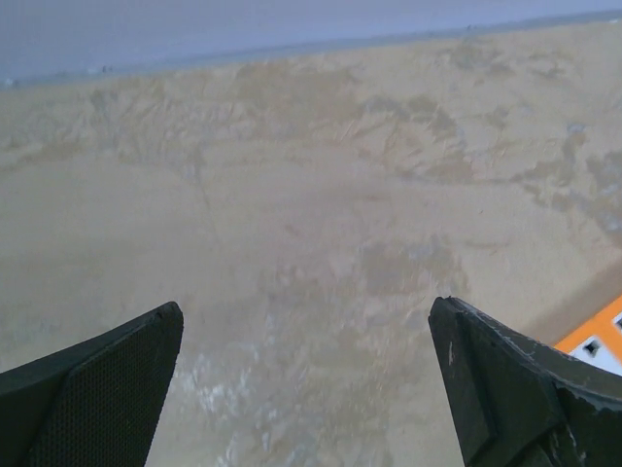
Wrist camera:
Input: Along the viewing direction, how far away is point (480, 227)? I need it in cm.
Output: About 31.1 cm from the camera.
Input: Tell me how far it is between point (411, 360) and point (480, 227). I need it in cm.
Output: Somewhere around 11.9 cm.
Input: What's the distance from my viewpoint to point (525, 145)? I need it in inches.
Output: About 13.9 in from the camera.
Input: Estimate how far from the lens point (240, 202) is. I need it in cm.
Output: 31.7 cm, roughly.
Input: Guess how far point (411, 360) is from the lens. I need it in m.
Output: I'd say 0.262 m.
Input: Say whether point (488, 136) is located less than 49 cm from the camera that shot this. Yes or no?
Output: Yes.
